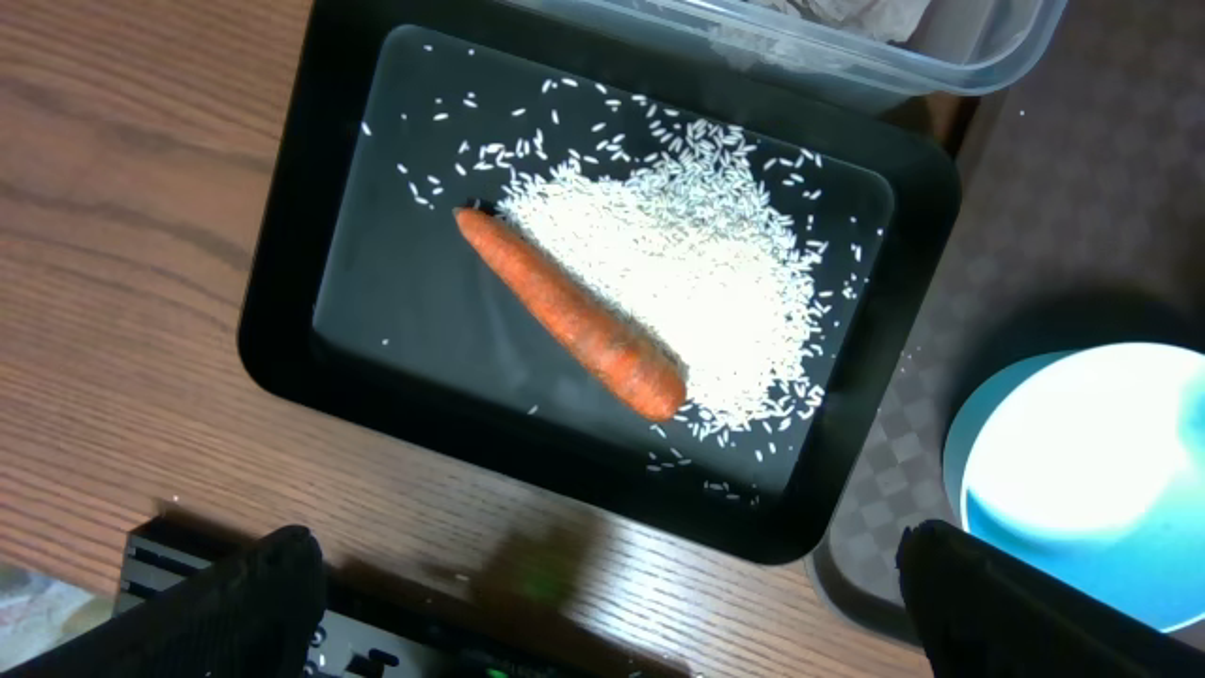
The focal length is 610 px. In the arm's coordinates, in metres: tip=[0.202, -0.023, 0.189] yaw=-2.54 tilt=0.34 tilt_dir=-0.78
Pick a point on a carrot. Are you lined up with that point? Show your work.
Carrot: pixel (622, 356)
Where the gripper would land: (632, 371)
Error right in the picture ≈ -0.004 m
Error up in the picture ≈ 0.006 m
Picture right, in the arm's axes = (cos(yaw), sin(yaw)) = (cos(-2.54), sin(-2.54)) = (-0.824, -0.566)
Picture up, in the arm's axes = (-sin(yaw), cos(yaw)) = (0.566, -0.824)
Move = error right × picture right + error up × picture up = -0.004 × (-0.824, -0.566) + 0.006 × (0.566, -0.824) = (0.007, -0.003) m
Target = tip + move = (0.202, -0.023) + (0.007, -0.003) = (0.209, -0.026) m
Distance to move = √(0.007² + (-0.003)²) = 0.008 m
Lined up (within 0.02 m)? 0.008 < 0.02, so yes
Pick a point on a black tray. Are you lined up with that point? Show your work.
Black tray: pixel (321, 358)
Where the gripper would land: (632, 371)
Error right in the picture ≈ -0.155 m
Error up in the picture ≈ -0.001 m
Picture right, in the arm's axes = (cos(yaw), sin(yaw)) = (cos(-2.54), sin(-2.54)) = (-0.824, -0.566)
Picture up, in the arm's axes = (-sin(yaw), cos(yaw)) = (0.566, -0.824)
Move = error right × picture right + error up × picture up = -0.155 × (-0.824, -0.566) + (-0.001) × (0.566, -0.824) = (0.127, 0.089) m
Target = tip + move = (0.202, -0.023) + (0.127, 0.089) = (0.329, 0.066) m
Distance to move = √(0.127² + 0.089²) = 0.155 m
Lined up (within 0.02 m)? 0.155 ≥ 0.02, so no
